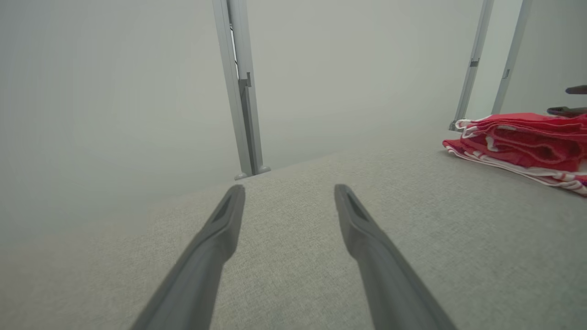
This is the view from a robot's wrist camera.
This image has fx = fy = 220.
the garment at x=523, y=142 depth ... 0.28 m
lens-to-point at x=390, y=115 distance ... 0.83 m
camera-nearest of the point at x=91, y=24 and the point at x=420, y=300 ... The point at x=420, y=300
viewer distance to the point at x=49, y=13 ... 0.35 m
